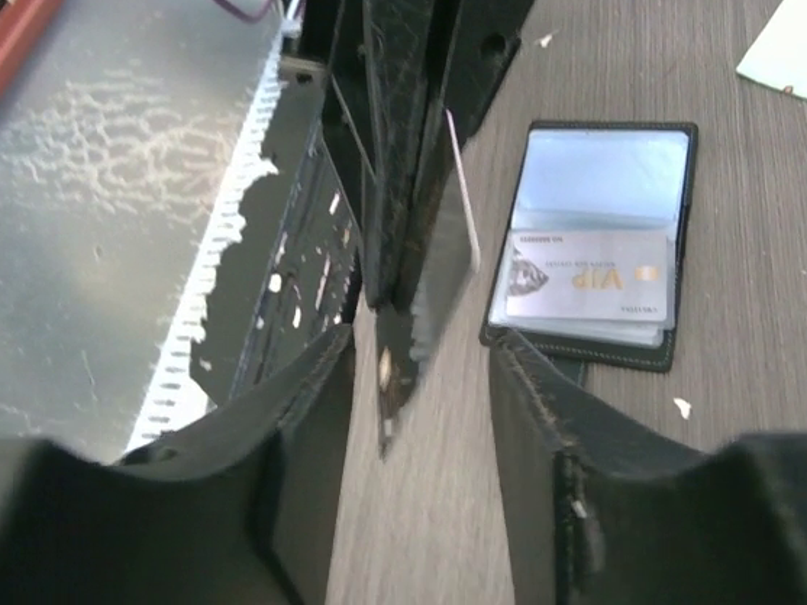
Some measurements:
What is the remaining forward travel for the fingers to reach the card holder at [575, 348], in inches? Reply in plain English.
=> For the fingertips to be even with the card holder at [575, 348], the arm must advance 3.9 in.
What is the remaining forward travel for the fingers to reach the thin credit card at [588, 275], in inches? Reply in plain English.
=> For the fingertips to be even with the thin credit card at [588, 275], the arm must advance 5.4 in.
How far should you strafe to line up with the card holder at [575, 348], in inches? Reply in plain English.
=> Lining my fingers up with the card holder at [575, 348] takes a sideways move of 3.2 in to the right.
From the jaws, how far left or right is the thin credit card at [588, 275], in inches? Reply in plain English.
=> To line the gripper up with the thin credit card at [588, 275], it needs to move 3.6 in to the right.
